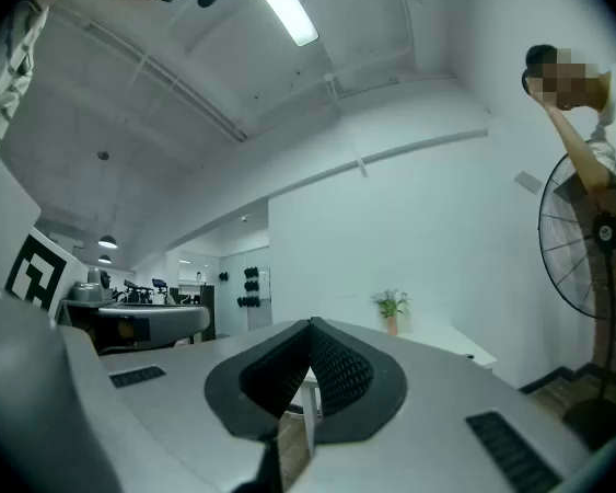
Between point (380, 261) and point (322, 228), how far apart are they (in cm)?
53.0

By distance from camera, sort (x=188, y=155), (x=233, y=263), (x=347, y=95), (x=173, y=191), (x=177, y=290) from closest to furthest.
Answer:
(x=347, y=95), (x=188, y=155), (x=177, y=290), (x=173, y=191), (x=233, y=263)

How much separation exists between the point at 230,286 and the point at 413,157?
194.46 inches

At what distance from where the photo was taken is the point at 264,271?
3.938 meters

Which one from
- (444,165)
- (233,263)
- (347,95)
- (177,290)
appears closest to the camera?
(444,165)

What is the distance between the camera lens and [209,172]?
252.9 cm

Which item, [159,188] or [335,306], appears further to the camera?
[159,188]

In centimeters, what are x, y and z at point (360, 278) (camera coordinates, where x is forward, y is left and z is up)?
(114.0, -37.4, -23.2)

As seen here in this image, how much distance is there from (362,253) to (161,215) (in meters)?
4.688

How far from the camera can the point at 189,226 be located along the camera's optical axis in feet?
8.095

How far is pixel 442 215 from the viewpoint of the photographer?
94.0 cm

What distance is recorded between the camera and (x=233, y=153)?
2249mm

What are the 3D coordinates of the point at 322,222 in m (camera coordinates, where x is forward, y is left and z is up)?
(1.365, -0.119, 0.197)

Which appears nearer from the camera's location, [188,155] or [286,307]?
[286,307]

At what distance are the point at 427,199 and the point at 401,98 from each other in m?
1.128

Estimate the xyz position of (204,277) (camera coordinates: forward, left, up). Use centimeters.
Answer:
(448.3, 312.6, -96.1)

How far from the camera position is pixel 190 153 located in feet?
7.961

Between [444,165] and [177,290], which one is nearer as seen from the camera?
[444,165]

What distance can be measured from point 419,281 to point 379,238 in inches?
15.80

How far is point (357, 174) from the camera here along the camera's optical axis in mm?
1292

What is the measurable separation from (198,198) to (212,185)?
17.40 inches

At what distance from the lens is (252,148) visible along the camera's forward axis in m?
2.033

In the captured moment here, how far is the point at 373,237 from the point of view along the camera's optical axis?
1.146 meters
